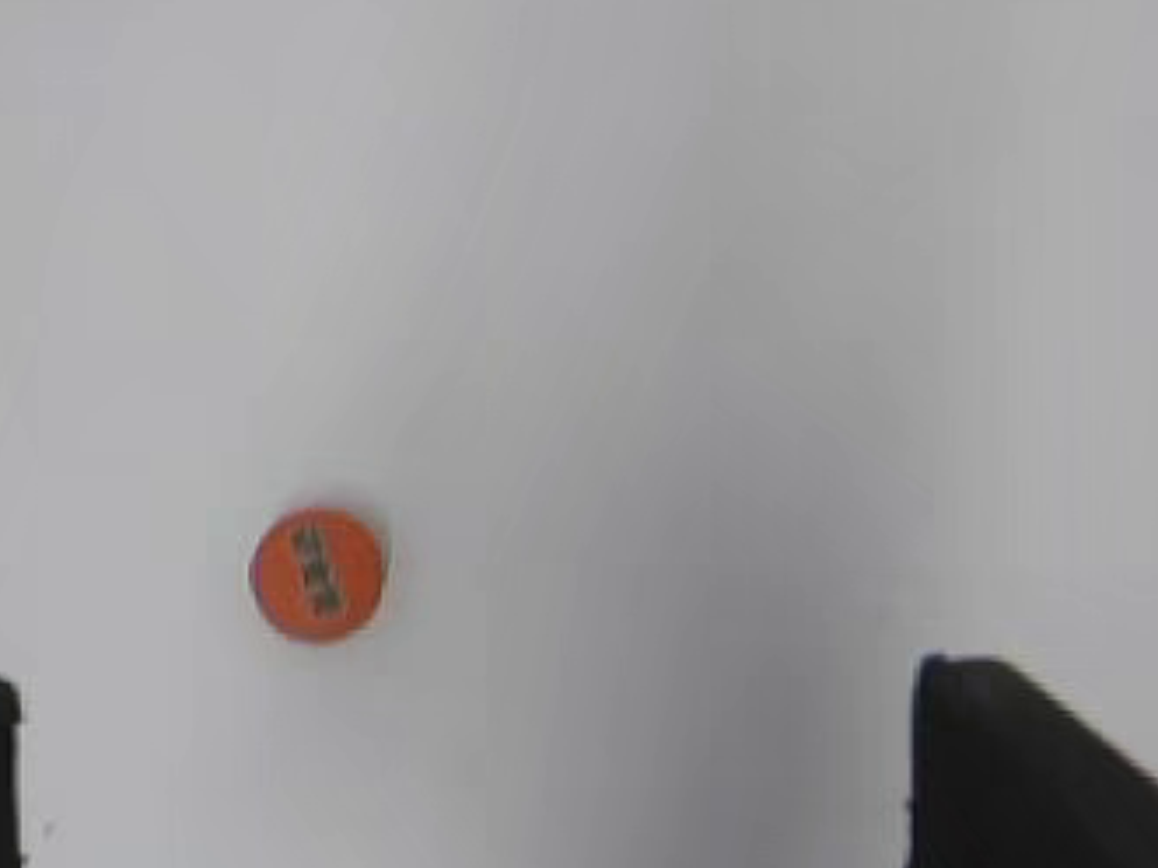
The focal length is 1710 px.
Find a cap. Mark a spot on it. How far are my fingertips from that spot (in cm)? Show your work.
Where the fingertips would meet: at (478, 804), depth ≈ 12.1 cm
Cap: at (316, 572), depth ≈ 37.4 cm
Forward = object depth - fingertip depth = 37.4 - 12.1 = 25.3 cm
Right of the fingertips ≈ -3.8 cm
Down from the fingertips ≈ 0.3 cm
Total distance = √(forward² + right² + down²) = √(25.3² + (-3.8)² + 0.3²) = 25.6 cm
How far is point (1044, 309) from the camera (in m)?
0.413
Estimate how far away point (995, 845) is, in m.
0.103
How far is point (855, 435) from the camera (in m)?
0.402
